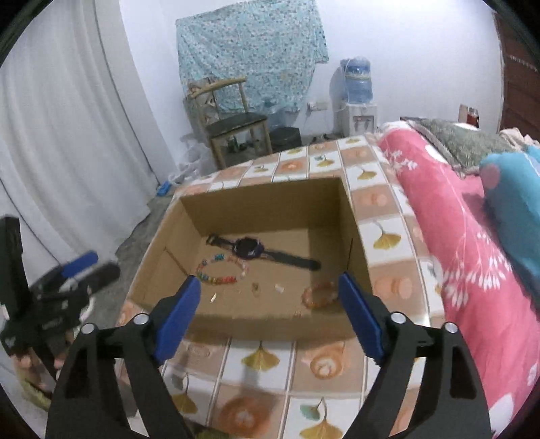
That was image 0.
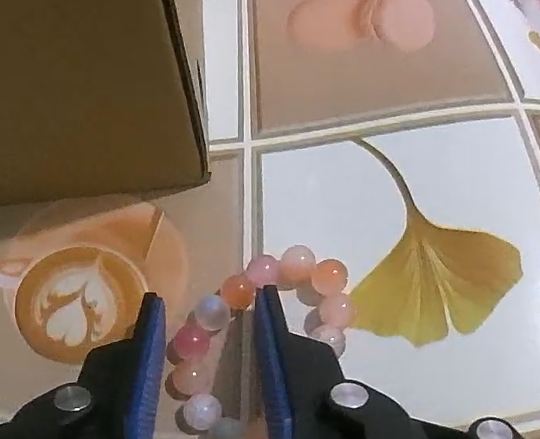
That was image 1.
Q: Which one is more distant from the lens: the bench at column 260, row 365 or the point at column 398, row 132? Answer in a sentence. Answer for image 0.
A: My answer is the point at column 398, row 132.
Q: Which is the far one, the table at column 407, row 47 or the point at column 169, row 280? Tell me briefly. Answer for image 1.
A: The table at column 407, row 47.
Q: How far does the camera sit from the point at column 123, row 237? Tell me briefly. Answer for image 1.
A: Roughly 6.2 inches.
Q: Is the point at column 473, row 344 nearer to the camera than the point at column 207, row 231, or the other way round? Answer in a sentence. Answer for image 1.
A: It looks like the point at column 473, row 344 is nearer.
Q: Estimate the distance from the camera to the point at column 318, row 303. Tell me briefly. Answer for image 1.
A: 5.5 inches, roughly.
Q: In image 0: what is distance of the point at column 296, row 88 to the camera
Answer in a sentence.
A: That's 61.7 inches.
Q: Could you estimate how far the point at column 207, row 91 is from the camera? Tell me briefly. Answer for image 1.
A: About 7.4 inches.
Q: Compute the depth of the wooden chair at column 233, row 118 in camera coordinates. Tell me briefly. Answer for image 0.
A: 55.6 inches or so.
